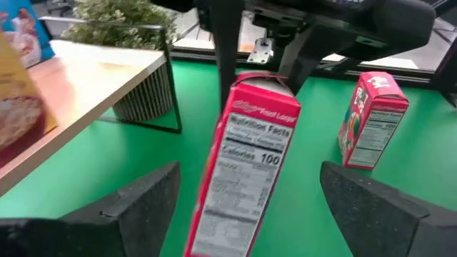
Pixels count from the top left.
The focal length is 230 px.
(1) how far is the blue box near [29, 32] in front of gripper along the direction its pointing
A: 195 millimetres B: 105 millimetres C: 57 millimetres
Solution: A
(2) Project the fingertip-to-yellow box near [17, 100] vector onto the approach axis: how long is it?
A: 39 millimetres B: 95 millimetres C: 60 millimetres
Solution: C
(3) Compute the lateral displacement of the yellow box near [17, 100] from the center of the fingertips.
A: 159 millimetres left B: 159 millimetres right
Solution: A
